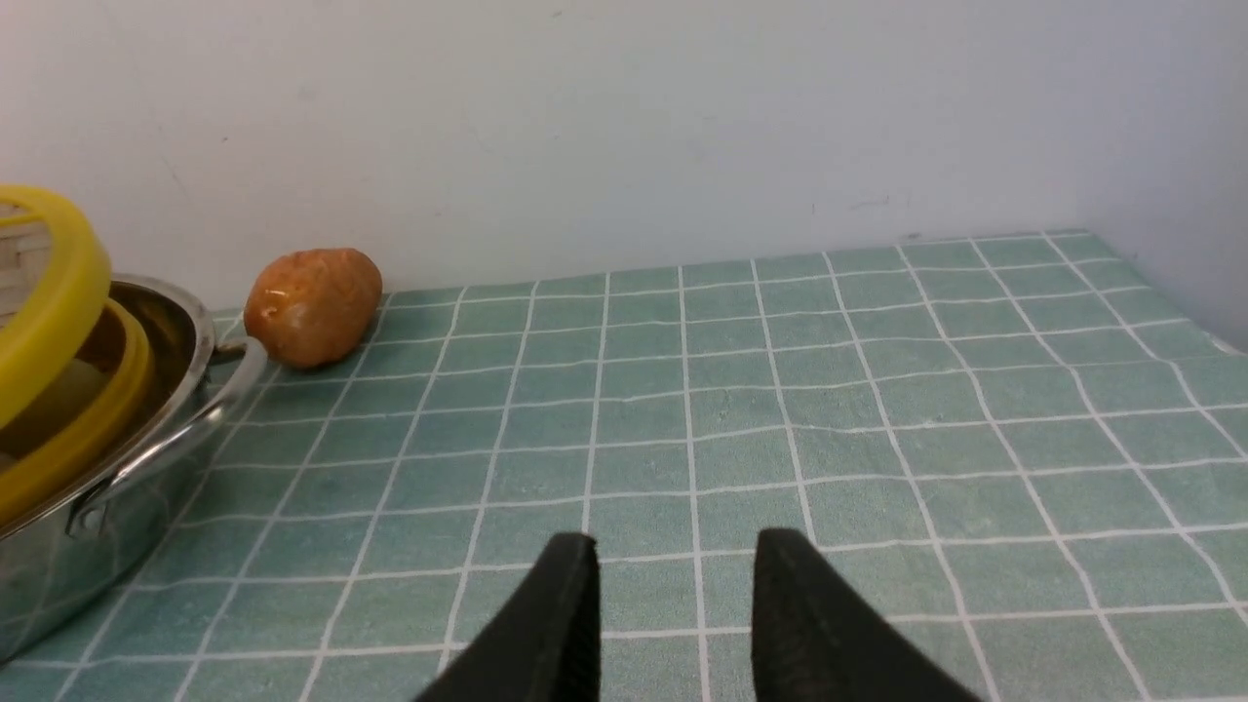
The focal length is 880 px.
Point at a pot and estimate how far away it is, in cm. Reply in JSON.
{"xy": [80, 539], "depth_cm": 33.9}
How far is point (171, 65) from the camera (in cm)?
52.7
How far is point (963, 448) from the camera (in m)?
0.402
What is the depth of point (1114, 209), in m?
0.575
